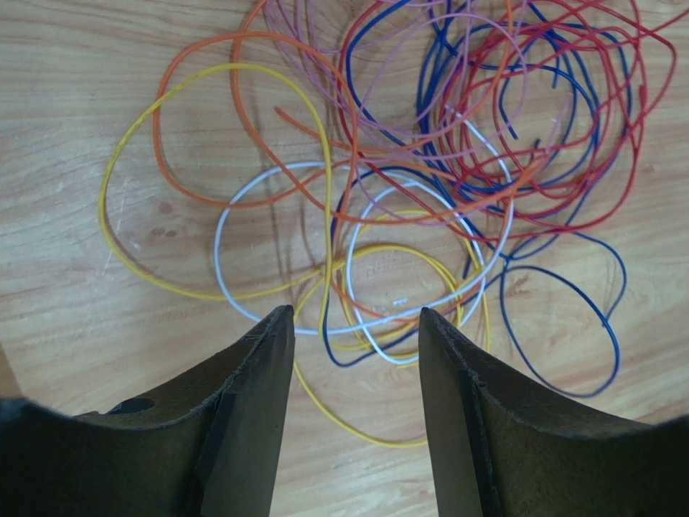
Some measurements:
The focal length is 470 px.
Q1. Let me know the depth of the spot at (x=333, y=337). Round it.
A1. 24 cm

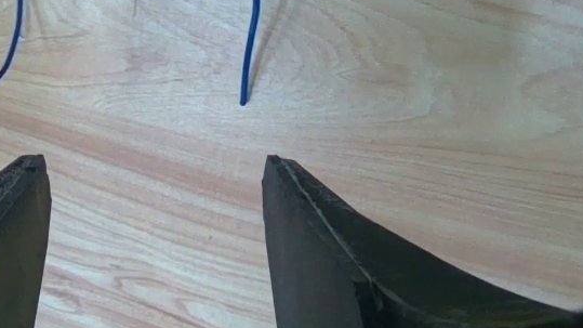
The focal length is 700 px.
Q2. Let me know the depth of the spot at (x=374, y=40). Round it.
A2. 19 cm

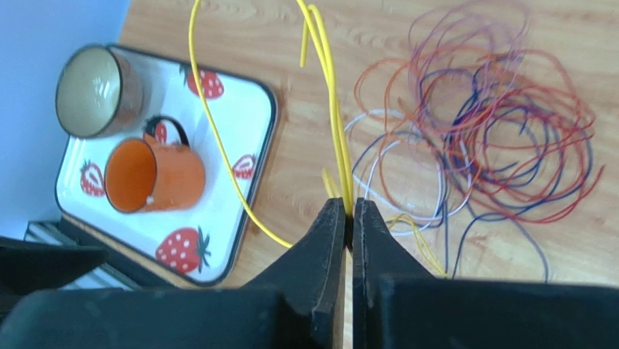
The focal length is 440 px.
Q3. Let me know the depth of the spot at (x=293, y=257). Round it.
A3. 9 cm

